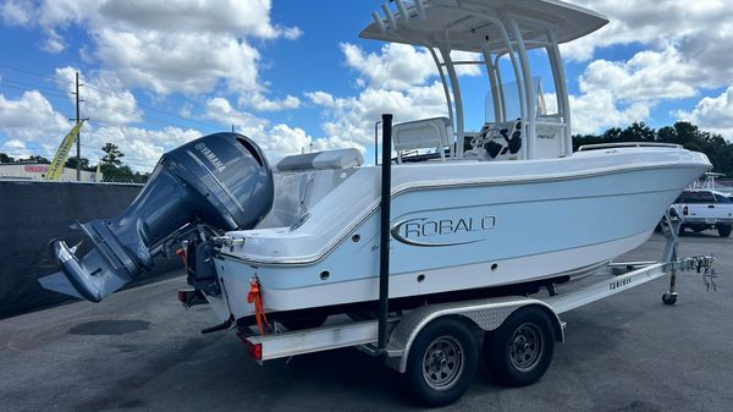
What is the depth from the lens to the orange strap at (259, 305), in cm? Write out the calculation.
Opposite edges: (251, 278), (262, 335)
Physical span across the view: about 39.2 cm
Apparent span = sqrt((262 - 251)^2 + (335 - 278)^2) = 58 px
Focal length: about 560 px
Depth = focal length * physical span / apparent span = 560 * 39.2 / 58 = 378.5 cm
